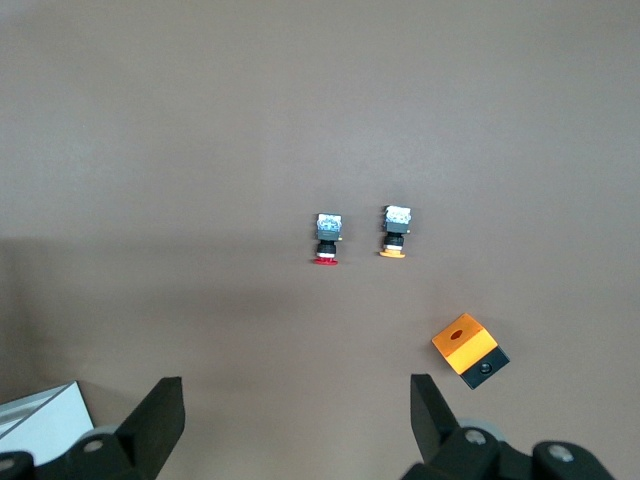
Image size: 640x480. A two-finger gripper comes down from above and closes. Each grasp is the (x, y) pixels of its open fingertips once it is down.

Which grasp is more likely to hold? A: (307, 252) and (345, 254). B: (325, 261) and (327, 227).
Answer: A

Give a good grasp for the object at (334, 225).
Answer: [[311, 237], [345, 239]]

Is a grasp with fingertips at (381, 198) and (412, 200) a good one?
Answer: No

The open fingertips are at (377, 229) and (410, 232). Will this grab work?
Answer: Yes

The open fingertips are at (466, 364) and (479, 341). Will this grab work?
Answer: No

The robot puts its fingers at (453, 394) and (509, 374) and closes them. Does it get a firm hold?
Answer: No

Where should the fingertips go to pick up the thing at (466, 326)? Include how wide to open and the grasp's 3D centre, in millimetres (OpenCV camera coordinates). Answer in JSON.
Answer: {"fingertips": [[447, 370], [495, 333]], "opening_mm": 90, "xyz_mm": [223, 166, 579]}

